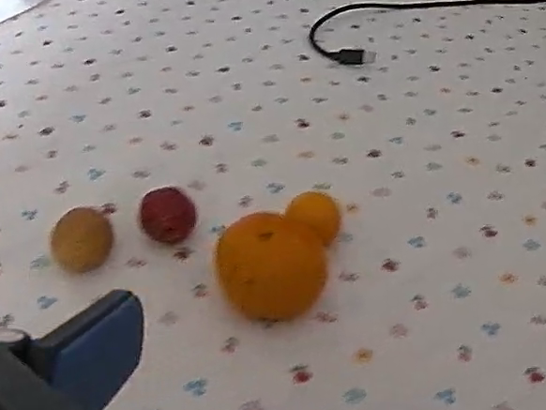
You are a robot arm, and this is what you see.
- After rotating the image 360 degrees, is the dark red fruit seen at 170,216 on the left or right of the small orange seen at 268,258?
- left
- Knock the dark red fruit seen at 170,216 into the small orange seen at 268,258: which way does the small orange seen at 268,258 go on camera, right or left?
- right
